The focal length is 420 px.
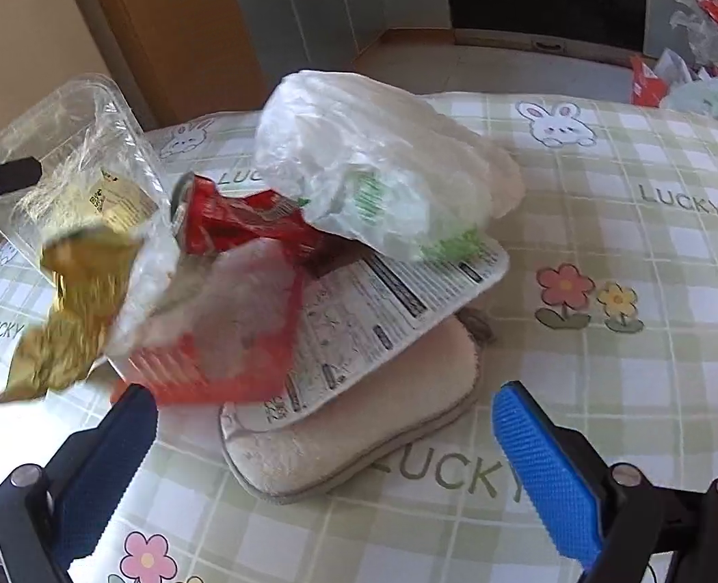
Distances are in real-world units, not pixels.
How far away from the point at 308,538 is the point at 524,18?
78.08 inches

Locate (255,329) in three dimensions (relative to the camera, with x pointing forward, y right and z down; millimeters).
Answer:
(239, -60, 22)

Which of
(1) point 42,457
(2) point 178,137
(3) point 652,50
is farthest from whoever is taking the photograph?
(3) point 652,50

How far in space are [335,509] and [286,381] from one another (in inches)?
2.99

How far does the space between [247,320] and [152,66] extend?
0.705 meters

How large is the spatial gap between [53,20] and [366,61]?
140.1 cm

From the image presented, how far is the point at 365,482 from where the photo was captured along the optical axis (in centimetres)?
20.9

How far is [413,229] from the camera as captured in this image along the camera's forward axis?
188 millimetres

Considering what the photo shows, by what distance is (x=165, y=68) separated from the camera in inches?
27.28

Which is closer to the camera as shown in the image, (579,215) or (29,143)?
(29,143)

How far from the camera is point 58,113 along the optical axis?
7.56 inches

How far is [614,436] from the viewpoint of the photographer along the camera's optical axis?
0.637 feet

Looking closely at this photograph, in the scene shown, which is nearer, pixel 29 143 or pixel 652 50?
pixel 29 143

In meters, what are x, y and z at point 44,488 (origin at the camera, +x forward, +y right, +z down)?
(0.060, -0.061, 0.041)

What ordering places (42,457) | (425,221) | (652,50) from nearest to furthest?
1. (425,221)
2. (42,457)
3. (652,50)

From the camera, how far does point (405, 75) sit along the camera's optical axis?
1.528 meters

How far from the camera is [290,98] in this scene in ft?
0.647

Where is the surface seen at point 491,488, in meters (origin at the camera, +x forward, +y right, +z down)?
(0.194, 0.070, 0.102)

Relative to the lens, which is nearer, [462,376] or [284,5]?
[462,376]

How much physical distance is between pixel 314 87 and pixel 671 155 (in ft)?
1.199

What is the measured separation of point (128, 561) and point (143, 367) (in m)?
0.126

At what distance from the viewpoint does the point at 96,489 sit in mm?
72

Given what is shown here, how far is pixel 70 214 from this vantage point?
0.208 meters
